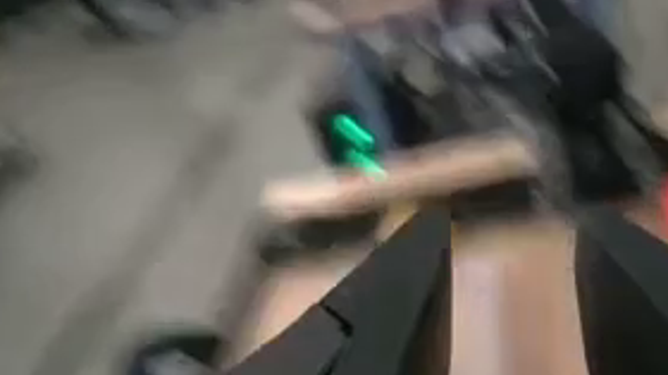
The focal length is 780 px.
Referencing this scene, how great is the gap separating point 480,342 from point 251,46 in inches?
188.65

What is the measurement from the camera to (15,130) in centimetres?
530.2

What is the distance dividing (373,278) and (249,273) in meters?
0.79

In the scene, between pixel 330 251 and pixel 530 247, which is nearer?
pixel 530 247

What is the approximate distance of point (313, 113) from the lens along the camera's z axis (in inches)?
94.78

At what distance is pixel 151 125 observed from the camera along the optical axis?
4683 millimetres

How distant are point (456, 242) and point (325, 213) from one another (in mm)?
180

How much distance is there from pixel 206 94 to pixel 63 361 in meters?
2.39

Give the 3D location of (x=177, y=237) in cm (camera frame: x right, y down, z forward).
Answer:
(-60.8, 19.2, 326.8)

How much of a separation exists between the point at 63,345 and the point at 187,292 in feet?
1.42

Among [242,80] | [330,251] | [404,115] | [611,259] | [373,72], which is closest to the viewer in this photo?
[611,259]

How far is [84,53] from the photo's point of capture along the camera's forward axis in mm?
6106

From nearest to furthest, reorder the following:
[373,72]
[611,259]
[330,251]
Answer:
1. [611,259]
2. [330,251]
3. [373,72]

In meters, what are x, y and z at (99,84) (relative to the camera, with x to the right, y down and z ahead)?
(-1.588, -0.720, 5.582)

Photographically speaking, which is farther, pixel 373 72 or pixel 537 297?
pixel 373 72

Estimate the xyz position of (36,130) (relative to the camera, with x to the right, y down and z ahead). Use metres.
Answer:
(-1.880, -0.386, 5.307)

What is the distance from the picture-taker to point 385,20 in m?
1.78

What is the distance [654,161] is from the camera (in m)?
0.73

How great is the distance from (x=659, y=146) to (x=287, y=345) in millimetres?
748

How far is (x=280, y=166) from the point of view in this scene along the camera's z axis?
3552 mm

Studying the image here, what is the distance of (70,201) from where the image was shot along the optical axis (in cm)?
404.4

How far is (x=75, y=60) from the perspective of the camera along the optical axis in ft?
19.96
